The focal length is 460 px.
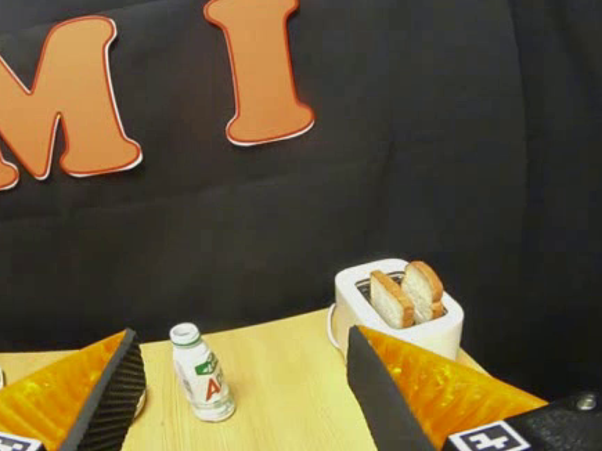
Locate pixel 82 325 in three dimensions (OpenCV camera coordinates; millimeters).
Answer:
(-449, 264, 849)

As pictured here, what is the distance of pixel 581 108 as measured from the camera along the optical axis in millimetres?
724

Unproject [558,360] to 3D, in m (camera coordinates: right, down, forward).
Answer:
(0.623, 0.401, 0.902)

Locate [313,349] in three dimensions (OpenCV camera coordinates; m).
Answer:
(0.026, 0.244, 0.743)

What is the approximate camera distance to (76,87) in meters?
0.664

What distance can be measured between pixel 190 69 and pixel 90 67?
0.587 feet

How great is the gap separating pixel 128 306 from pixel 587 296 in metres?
0.961

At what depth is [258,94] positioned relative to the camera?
2.435 ft

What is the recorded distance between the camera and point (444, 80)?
818 mm

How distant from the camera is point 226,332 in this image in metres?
0.832

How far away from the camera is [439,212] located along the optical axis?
921 millimetres

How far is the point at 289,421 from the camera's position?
0.580m

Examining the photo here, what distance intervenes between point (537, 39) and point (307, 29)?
0.507 m

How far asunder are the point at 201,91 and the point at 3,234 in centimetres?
50.7

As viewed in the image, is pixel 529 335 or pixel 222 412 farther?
pixel 529 335

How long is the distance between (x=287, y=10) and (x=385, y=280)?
21.23 inches

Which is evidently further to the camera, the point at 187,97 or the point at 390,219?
the point at 390,219

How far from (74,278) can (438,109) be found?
82.2cm

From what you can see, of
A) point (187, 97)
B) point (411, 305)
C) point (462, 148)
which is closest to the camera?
point (411, 305)

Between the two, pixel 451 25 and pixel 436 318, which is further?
pixel 451 25

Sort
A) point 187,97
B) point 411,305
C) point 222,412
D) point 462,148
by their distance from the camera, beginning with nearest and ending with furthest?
point 411,305 < point 222,412 < point 187,97 < point 462,148

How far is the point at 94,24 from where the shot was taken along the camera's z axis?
628 mm

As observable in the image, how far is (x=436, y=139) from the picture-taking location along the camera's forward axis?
0.858 m
